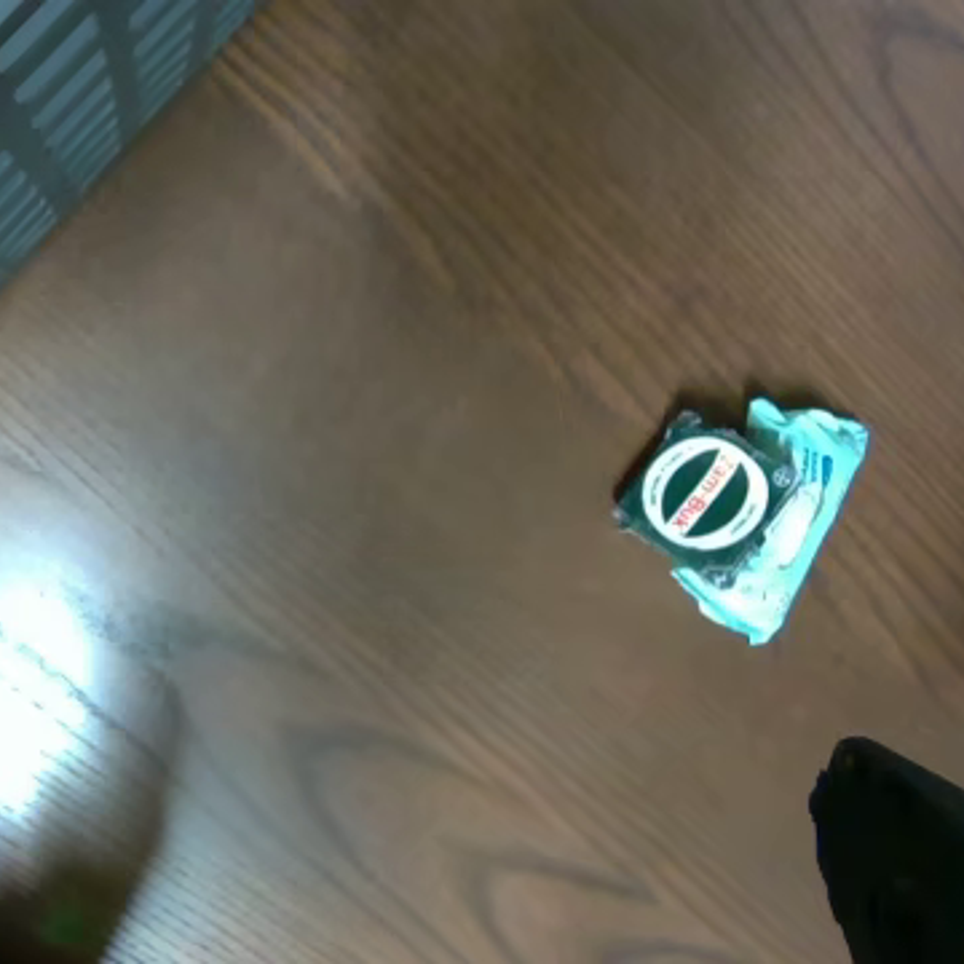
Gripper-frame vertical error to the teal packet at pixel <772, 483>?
Down: 11.0 centimeters.
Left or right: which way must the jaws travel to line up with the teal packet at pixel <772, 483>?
right
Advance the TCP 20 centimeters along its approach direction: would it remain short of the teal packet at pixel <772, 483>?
Yes.
